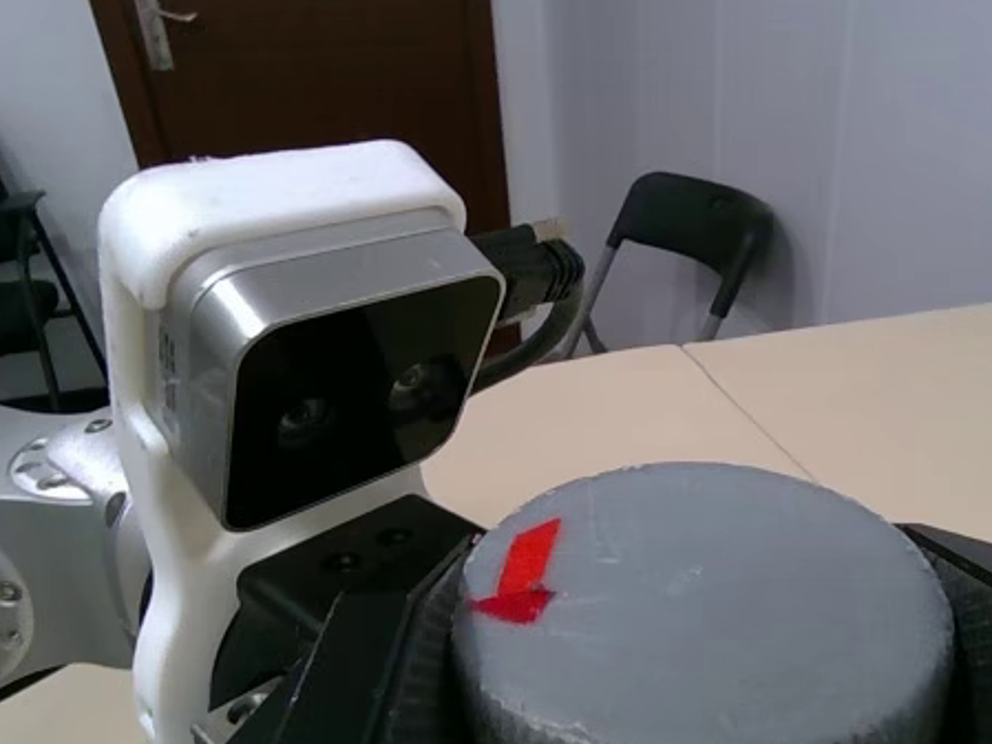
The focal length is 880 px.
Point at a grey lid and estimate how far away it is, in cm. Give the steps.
Pixel: (727, 672)
Edge pixels: (458, 653), (948, 653)
Apparent size = 948 - 458 = 490 px
Real size: about 4.3 cm
Depth = focal length * real size / apparent size = 880 * 4.3 / 490 = 7.7 cm
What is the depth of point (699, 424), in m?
0.544
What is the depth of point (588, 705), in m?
0.072
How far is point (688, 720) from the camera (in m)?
0.070
